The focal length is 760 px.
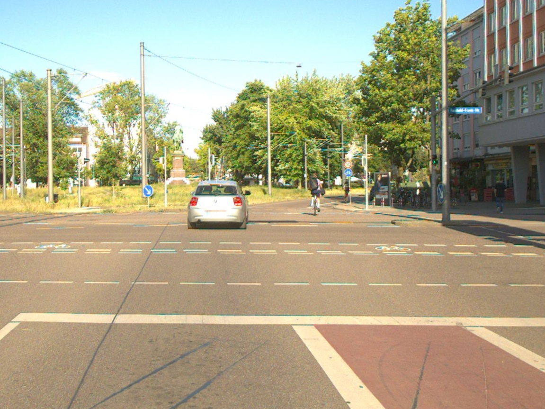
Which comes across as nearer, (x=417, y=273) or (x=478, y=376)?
(x=478, y=376)

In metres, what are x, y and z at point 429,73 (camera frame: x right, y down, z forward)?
(13.03, -10.41, 64.61)

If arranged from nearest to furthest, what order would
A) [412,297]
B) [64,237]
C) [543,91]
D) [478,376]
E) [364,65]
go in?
[478,376] → [412,297] → [64,237] → [543,91] → [364,65]

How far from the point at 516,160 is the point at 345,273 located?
48158 mm

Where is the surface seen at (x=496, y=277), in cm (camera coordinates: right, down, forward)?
(353, 109, 1246)

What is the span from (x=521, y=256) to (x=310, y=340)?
939 centimetres

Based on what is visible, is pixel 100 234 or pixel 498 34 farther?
pixel 498 34

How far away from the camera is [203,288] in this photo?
1068cm

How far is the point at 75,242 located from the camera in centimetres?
1749

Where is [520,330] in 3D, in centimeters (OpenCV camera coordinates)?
(258, 125, 825)

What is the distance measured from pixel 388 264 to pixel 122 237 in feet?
26.0

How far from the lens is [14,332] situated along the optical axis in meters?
7.38

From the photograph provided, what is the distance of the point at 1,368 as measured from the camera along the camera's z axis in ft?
20.0

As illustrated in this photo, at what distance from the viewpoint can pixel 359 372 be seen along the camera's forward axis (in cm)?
636

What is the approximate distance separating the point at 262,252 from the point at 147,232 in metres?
5.98

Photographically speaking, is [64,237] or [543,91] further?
[543,91]

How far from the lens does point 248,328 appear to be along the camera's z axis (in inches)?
315

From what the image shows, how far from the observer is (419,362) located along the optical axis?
22.0 feet

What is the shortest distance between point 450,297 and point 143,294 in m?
4.09

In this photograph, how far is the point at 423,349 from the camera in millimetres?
7274

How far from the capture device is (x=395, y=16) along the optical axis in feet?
182

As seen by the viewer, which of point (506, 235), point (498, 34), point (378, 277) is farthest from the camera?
point (498, 34)

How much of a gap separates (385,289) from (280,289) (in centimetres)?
154
